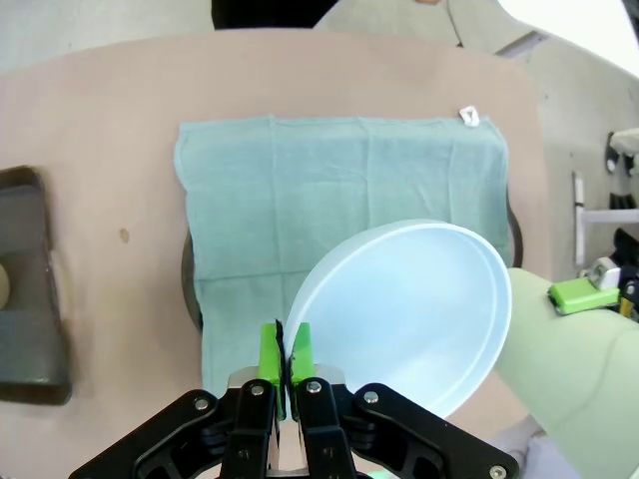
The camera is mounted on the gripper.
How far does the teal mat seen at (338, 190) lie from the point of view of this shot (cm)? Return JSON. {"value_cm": 40.5}
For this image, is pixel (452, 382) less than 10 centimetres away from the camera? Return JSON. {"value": false}
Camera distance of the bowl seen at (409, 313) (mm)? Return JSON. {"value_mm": 181}
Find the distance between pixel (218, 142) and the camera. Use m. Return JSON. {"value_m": 0.363}
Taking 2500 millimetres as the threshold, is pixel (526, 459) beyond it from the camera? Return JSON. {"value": false}
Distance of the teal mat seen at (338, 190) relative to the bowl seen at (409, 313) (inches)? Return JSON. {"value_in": 9.7}
